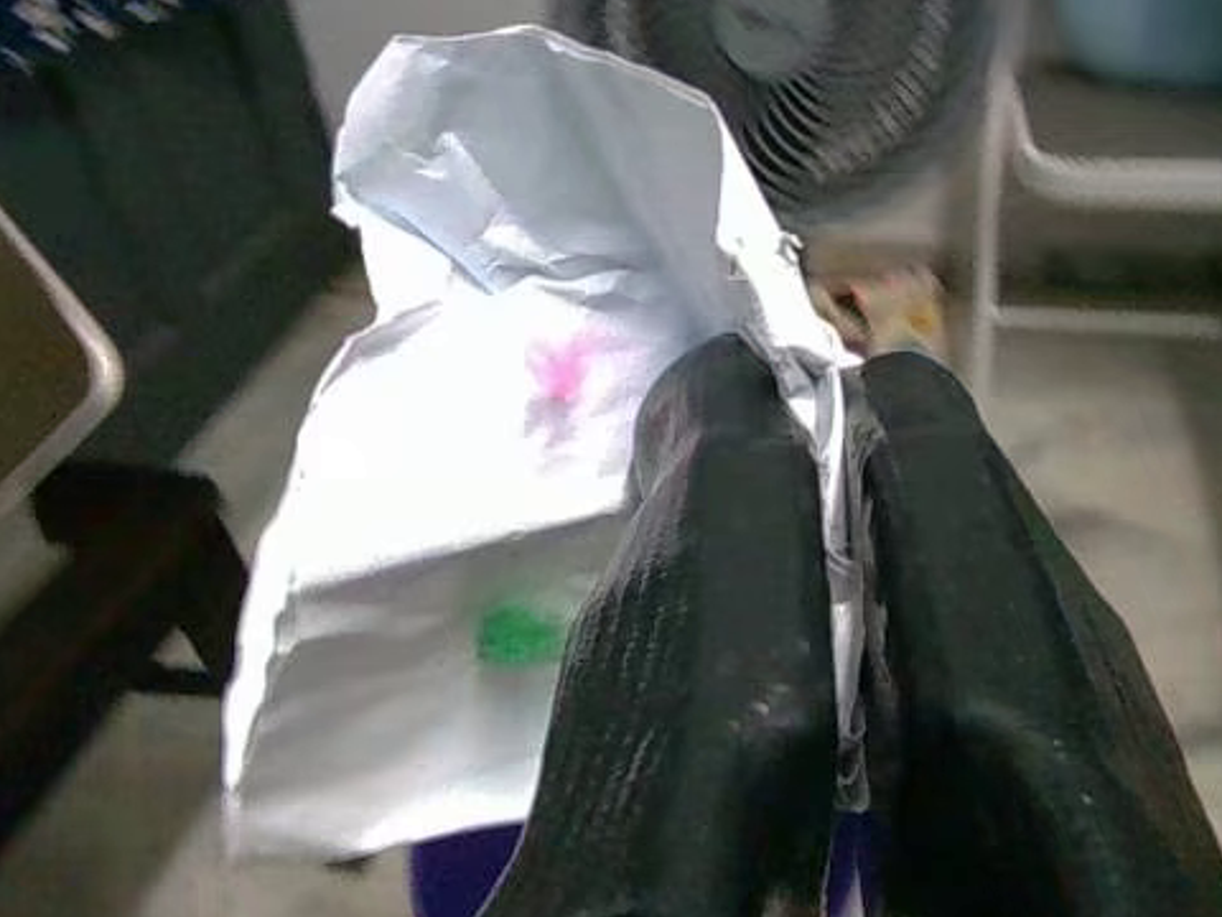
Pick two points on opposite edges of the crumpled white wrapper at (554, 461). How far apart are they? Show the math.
True span ≈ 8.1 cm
Endpoints: (480, 828), (634, 67)
Span in pixels = sqrt((634 - 480)^2 + (828 - 67)^2) = 776 px
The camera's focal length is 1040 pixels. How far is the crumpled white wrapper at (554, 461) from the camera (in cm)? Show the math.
Depth = focal length * true span / span in pixels = 1040 * 8.1 / 776 = 10.9 cm
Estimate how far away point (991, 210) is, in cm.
118.9
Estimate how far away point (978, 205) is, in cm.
119.3
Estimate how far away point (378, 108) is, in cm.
13.0
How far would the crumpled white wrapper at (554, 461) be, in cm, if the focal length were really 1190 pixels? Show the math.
Depth = focal length * true span / span in pixels = 1190 * 8.1 / 776 = 12.4 cm
